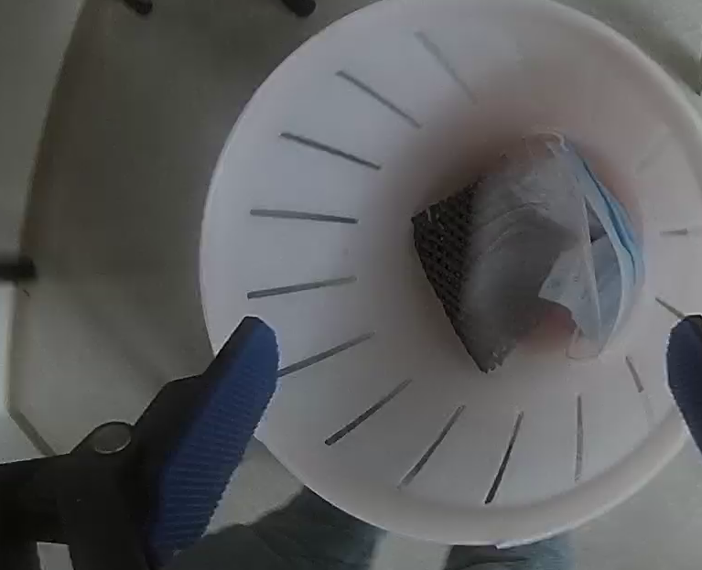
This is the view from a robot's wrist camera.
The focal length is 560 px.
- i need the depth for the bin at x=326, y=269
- Roughly 0.372 metres from the viewpoint.
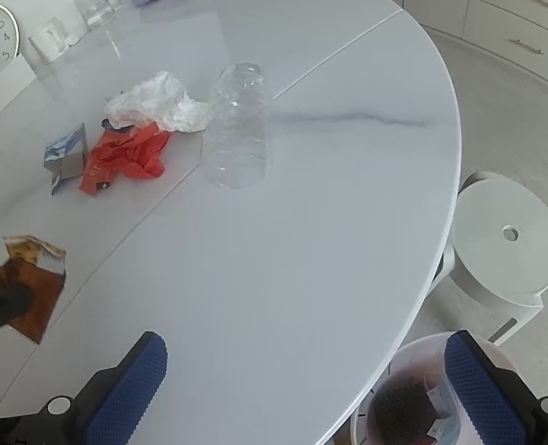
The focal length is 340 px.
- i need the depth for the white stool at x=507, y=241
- Roughly 0.552 metres from the viewpoint.
